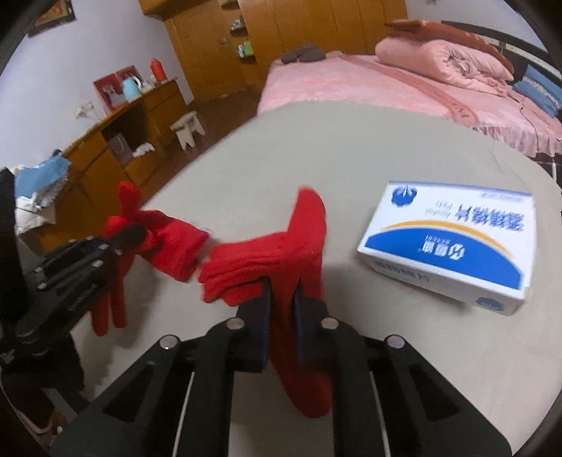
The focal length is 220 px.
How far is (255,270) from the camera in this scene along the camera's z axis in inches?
5.25

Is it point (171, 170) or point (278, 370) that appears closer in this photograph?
point (278, 370)

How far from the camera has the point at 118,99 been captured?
134.6cm

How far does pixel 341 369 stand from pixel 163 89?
2378mm

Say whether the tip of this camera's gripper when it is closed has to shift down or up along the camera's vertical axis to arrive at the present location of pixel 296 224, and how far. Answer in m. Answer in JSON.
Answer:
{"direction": "up", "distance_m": 0.041}

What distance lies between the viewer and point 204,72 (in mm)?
2629

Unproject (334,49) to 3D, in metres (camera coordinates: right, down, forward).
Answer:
(0.708, -2.413, 2.058)

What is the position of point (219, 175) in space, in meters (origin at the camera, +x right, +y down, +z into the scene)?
(-0.080, -0.070, 0.261)

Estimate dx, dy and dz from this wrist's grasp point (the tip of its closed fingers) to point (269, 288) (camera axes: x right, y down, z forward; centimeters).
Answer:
(-0.7, -0.6, -2.1)

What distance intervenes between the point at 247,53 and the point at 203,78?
0.956 meters

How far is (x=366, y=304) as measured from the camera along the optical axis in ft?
0.407

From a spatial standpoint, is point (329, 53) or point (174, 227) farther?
point (329, 53)

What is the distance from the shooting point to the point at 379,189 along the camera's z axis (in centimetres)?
18.4

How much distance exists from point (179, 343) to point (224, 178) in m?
0.216

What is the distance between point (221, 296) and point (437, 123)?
0.368 metres

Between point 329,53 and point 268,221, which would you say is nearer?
point 268,221

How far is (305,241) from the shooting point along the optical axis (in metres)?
0.144

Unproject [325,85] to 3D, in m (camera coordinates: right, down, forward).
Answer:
(0.158, -0.521, 0.638)

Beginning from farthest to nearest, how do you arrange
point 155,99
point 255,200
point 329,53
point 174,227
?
point 155,99, point 329,53, point 255,200, point 174,227

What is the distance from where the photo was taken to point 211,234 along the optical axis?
0.641 feet

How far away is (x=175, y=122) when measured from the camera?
177.1 cm

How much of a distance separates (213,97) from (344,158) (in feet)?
12.174

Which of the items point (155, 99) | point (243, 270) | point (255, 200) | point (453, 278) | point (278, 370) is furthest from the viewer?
point (155, 99)

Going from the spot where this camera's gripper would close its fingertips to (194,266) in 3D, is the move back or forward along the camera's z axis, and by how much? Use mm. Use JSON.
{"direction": "forward", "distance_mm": 42}

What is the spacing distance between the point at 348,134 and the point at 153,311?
0.301m

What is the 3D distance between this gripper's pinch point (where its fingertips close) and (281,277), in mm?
18

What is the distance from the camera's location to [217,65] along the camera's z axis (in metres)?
2.542
